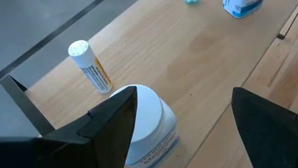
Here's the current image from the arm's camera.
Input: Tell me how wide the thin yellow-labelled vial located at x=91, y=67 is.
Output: About 1.8 cm, judging by the image.
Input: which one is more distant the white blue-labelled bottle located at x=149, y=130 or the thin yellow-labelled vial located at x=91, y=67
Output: The farther one is the thin yellow-labelled vial.
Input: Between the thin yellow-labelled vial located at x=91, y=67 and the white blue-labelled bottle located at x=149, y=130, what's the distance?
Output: That's roughly 10.0 cm.
